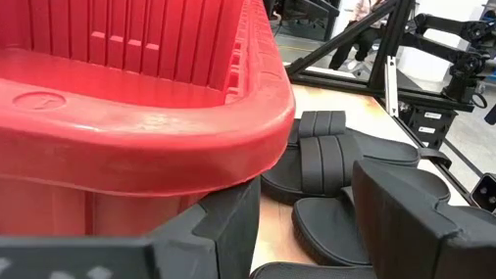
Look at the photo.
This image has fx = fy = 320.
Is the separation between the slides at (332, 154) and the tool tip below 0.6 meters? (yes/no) yes
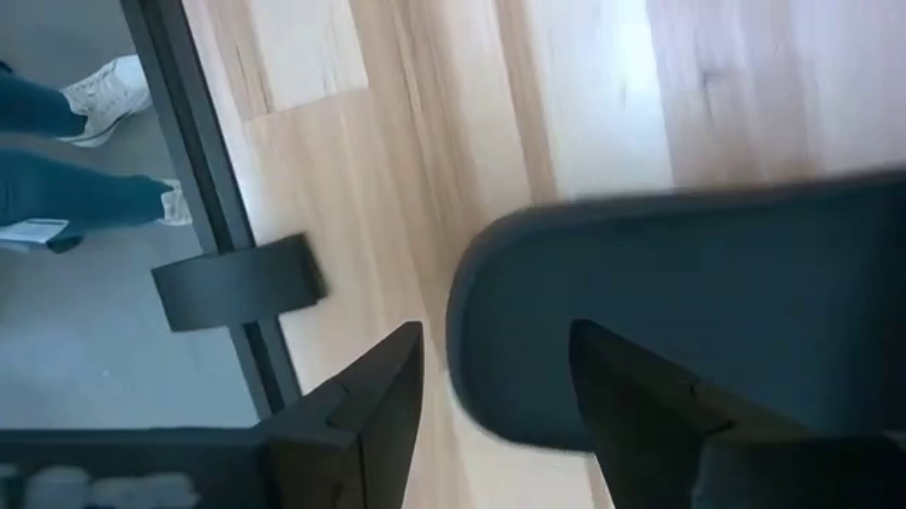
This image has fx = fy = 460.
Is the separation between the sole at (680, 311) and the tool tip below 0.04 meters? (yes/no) no
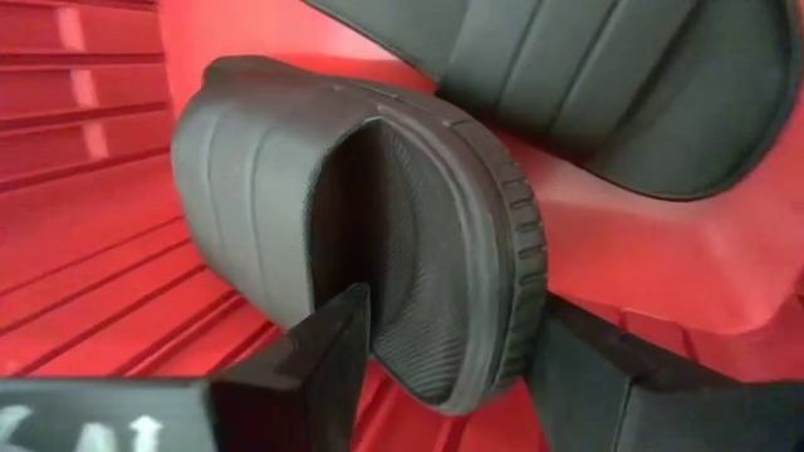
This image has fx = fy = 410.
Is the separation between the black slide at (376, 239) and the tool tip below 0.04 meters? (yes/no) yes
